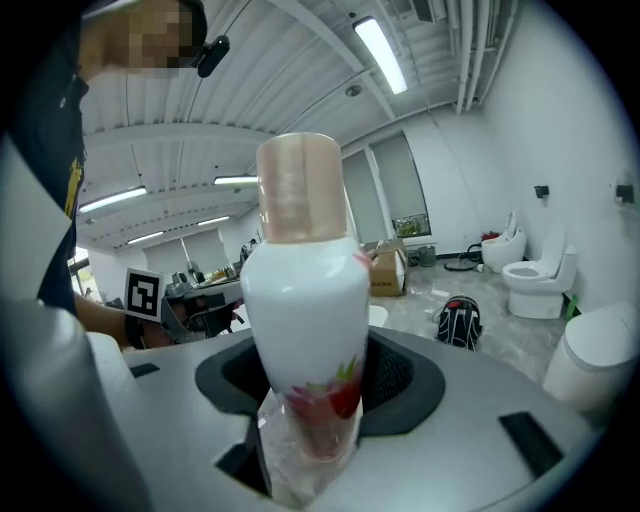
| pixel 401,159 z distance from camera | 2.65 m. |
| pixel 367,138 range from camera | 2.86 m. |
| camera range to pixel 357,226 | 3.77 m. |
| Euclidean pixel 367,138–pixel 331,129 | 0.89 m. |
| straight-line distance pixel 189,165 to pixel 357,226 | 3.93 m. |
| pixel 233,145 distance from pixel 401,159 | 3.31 m. |
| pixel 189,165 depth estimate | 2.06 m. |
